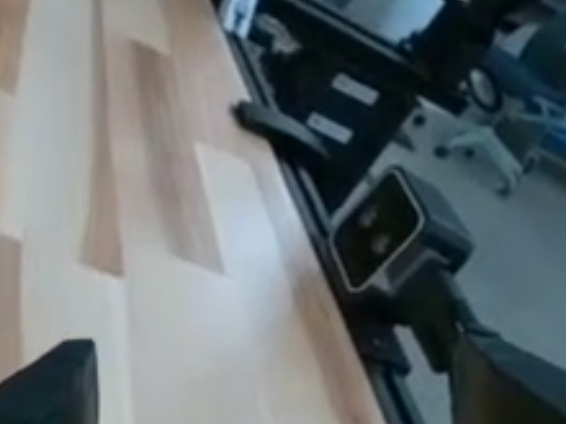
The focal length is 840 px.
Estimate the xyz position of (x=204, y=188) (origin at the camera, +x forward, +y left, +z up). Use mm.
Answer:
(366, 35, 10)

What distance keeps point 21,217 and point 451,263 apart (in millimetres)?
162

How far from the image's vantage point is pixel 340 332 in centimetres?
32.7

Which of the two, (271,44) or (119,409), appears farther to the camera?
(271,44)

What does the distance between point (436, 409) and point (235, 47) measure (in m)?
0.35

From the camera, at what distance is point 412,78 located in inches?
31.71

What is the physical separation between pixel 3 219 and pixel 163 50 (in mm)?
254

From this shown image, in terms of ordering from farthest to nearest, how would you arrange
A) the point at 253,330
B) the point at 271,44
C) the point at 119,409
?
the point at 271,44 > the point at 253,330 > the point at 119,409

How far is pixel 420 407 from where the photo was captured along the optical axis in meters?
0.30

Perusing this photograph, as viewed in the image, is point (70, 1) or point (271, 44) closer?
point (70, 1)

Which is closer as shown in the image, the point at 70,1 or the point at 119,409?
the point at 119,409

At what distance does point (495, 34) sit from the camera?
810 mm

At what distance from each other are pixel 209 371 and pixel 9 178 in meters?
0.10

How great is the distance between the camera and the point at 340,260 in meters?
0.35

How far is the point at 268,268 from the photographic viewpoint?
1.107ft

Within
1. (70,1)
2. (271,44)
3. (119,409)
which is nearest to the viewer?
(119,409)

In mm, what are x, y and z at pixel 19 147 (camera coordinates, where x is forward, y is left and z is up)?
(303, 99, 24)

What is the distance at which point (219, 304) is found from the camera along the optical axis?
11.50 inches

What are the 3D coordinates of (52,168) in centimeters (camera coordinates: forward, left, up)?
(30.4, 8.6, 1.6)

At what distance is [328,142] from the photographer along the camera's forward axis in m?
0.81

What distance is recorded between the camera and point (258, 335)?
0.953ft

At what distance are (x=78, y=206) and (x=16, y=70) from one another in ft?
0.32

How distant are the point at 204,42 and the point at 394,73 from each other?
28.6 cm
